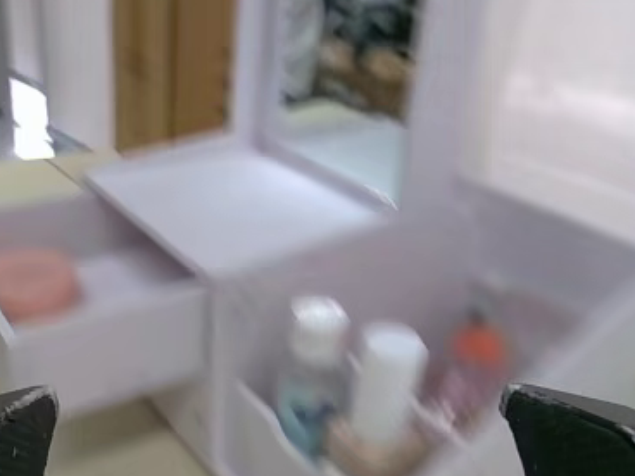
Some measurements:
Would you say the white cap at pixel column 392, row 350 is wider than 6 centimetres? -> No
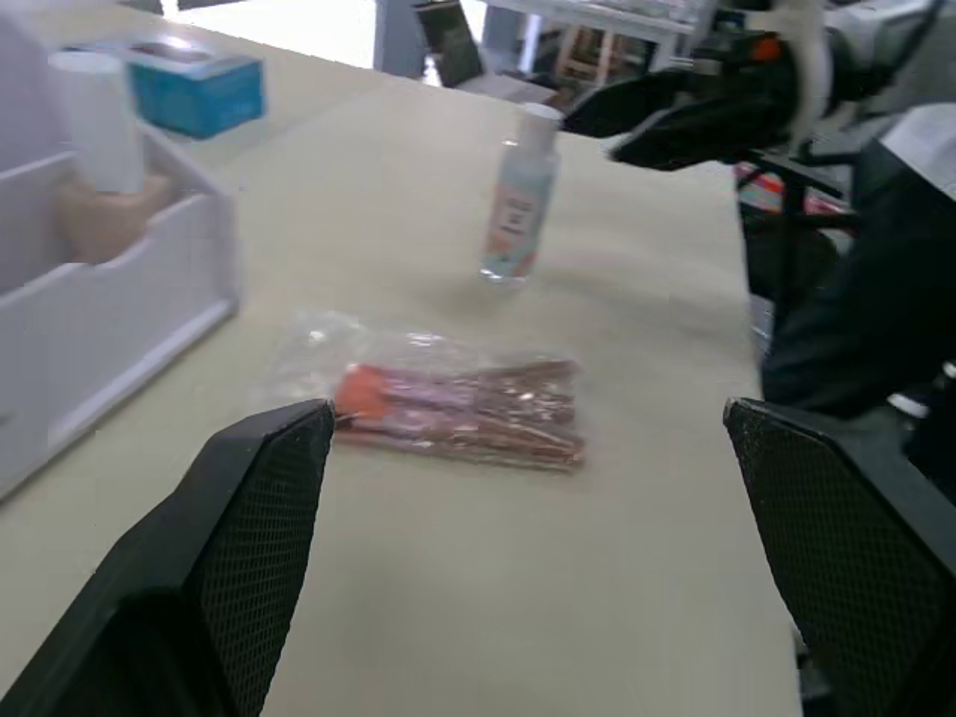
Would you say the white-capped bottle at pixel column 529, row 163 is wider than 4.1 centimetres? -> No
